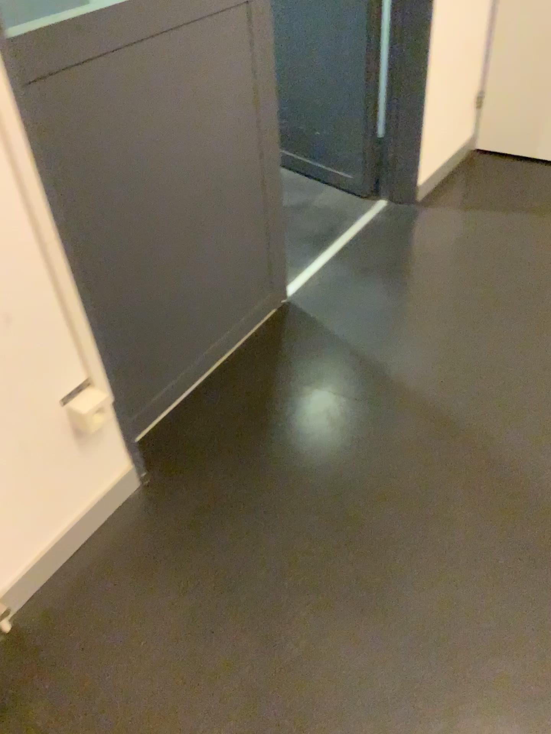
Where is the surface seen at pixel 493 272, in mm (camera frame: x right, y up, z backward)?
(805, 319, -2258)

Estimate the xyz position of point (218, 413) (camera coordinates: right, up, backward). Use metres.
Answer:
(-0.17, -0.16, -1.82)

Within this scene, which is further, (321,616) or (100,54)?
(321,616)

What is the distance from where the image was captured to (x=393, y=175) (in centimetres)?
265

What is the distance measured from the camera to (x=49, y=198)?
1.08 m

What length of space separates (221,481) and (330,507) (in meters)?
0.30

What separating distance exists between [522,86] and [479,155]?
1.22 ft

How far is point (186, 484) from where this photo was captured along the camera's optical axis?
63.9 inches

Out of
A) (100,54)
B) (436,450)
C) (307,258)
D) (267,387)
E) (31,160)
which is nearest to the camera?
(31,160)

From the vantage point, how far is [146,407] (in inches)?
67.7

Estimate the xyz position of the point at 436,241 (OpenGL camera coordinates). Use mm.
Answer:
(653, 477, -2479)

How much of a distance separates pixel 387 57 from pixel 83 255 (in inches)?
66.9

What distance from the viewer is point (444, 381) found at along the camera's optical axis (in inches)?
73.0

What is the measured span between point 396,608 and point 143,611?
0.55 meters

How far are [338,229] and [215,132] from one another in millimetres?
1037

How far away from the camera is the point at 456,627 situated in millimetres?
1287

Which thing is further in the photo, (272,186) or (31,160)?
(272,186)

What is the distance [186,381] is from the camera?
6.20 feet

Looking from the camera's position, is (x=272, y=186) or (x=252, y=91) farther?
(x=272, y=186)

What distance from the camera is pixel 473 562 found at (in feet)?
4.57

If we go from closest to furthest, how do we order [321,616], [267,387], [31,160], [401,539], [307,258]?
1. [31,160]
2. [321,616]
3. [401,539]
4. [267,387]
5. [307,258]

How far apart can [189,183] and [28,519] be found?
2.98 ft

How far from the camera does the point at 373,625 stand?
1301 mm
